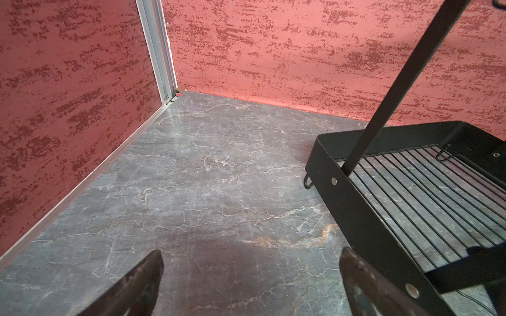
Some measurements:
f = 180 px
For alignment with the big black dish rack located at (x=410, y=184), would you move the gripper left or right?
right
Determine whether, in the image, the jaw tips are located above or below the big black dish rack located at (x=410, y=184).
below
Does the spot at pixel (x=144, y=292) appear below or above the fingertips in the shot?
below
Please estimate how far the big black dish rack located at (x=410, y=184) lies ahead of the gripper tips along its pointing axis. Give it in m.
0.161
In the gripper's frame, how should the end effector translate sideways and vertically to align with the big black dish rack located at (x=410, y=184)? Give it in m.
right 0.248 / down 0.070
